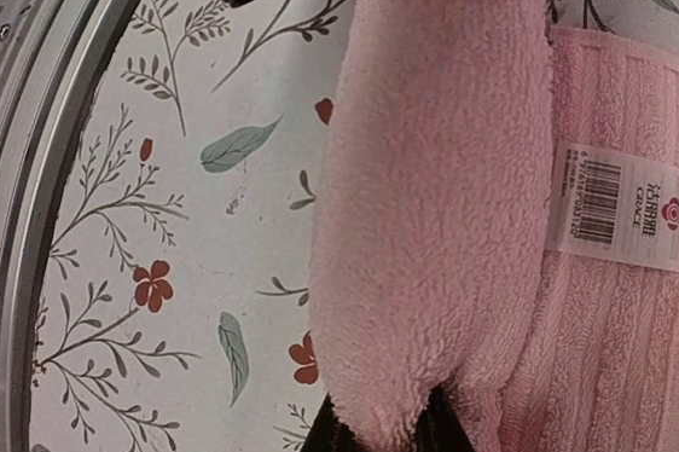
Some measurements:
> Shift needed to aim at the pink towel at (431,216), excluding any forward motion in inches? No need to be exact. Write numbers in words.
Zero inches right, two inches up.
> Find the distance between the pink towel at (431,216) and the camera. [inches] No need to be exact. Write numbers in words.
Three inches.
